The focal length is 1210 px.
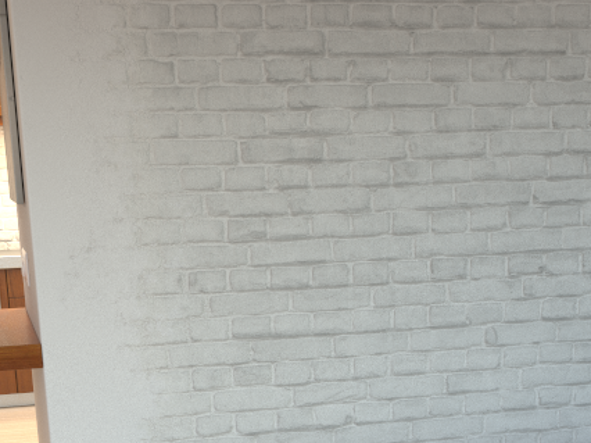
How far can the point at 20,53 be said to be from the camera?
3.56m

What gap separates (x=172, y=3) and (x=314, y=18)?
41 centimetres

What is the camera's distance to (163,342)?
12.1 feet

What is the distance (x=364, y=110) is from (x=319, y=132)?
153 millimetres

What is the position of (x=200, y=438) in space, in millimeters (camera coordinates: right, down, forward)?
(-296, 660, 3719)

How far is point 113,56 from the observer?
11.9 feet

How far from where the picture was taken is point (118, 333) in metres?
3.65

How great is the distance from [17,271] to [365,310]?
157 inches

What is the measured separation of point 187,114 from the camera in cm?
368

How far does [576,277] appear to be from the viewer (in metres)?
4.02

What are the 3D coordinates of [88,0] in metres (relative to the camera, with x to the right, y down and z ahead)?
(-0.57, -0.59, 3.60)

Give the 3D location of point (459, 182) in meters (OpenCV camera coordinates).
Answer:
(0.51, -0.11, 3.90)

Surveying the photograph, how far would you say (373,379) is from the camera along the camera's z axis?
12.6 feet

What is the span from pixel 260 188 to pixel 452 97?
0.66 m

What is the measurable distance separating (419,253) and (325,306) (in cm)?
34

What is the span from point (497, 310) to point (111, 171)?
4.25ft

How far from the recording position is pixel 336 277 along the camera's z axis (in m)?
3.81

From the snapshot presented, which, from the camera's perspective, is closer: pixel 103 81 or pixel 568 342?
pixel 103 81

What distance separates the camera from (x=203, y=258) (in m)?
3.70

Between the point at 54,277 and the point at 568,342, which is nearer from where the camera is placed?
the point at 54,277
